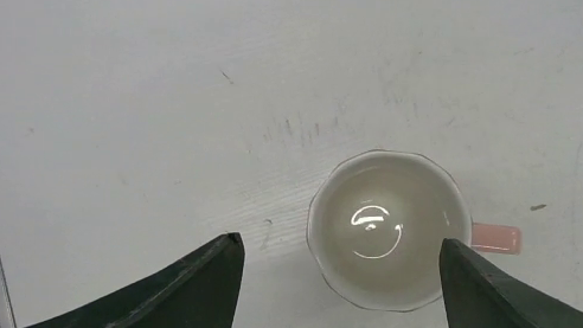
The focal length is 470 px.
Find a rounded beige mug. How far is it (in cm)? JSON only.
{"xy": [386, 206], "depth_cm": 34.7}
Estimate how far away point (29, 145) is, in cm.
34.1
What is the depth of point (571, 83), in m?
0.36
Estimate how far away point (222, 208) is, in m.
0.34
